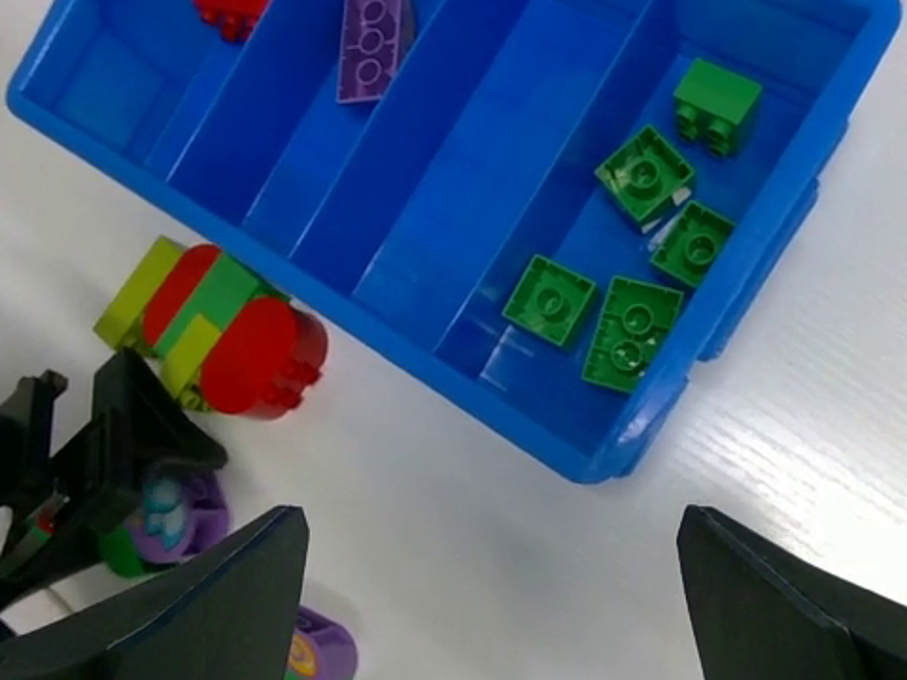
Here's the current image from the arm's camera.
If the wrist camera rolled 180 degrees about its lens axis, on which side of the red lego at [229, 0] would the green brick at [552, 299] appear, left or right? Left.
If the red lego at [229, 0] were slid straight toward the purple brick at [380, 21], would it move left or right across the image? Right.
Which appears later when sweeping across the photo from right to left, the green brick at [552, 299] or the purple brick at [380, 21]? The purple brick.
